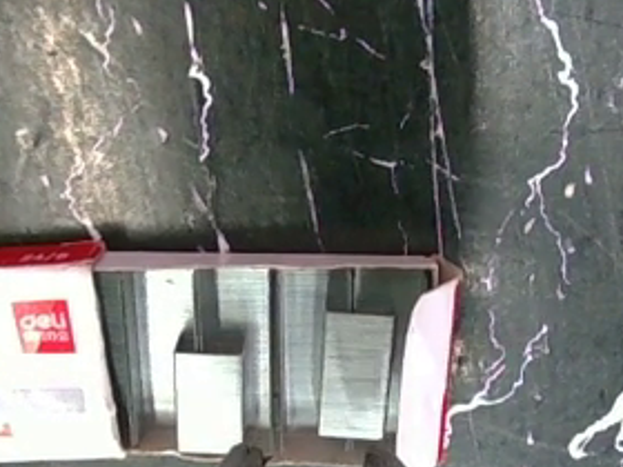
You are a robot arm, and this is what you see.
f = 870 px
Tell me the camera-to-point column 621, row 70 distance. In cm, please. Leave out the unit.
14.3
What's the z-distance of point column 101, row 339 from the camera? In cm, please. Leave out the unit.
15.1
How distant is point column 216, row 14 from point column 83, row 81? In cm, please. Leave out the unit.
2.5
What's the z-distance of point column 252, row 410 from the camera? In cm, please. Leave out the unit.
16.0
